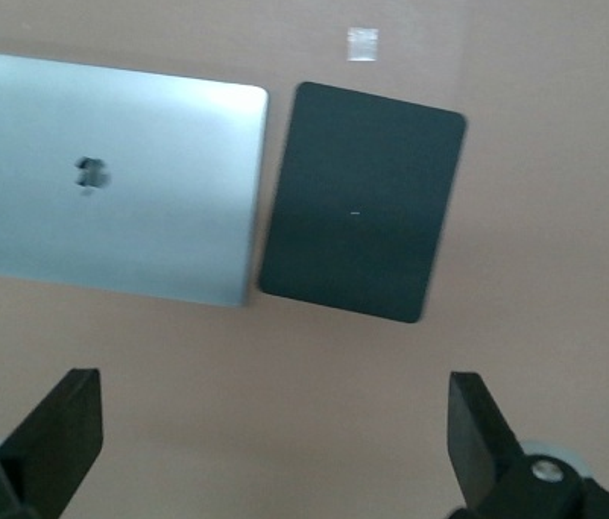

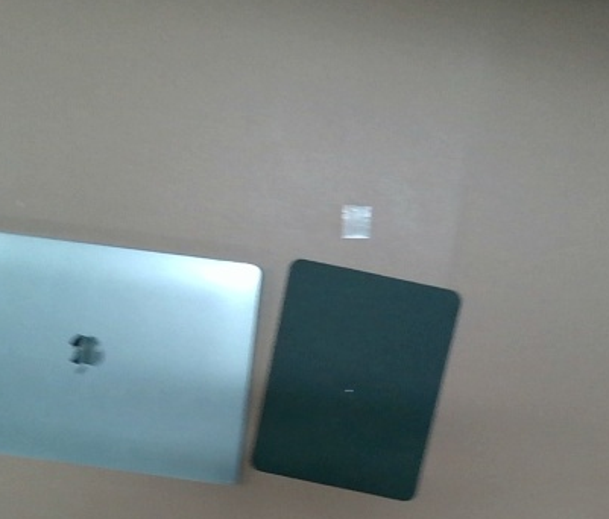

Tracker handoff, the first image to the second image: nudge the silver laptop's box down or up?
down

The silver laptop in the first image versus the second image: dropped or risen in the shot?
risen

